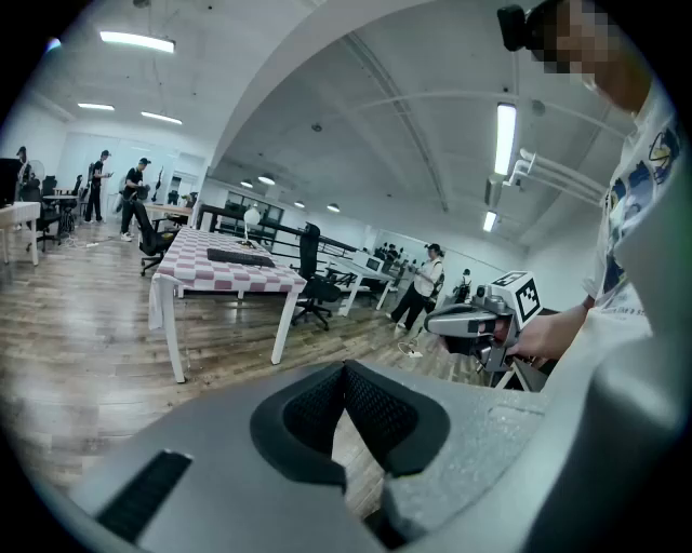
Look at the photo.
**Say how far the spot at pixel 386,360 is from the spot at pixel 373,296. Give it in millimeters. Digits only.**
2064

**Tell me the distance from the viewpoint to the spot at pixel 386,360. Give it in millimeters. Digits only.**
1810

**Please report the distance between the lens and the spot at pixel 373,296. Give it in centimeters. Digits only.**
379.7

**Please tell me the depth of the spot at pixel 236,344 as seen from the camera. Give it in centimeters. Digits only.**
123.7

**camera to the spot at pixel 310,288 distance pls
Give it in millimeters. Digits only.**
1891

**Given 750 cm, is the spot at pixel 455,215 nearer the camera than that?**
Yes

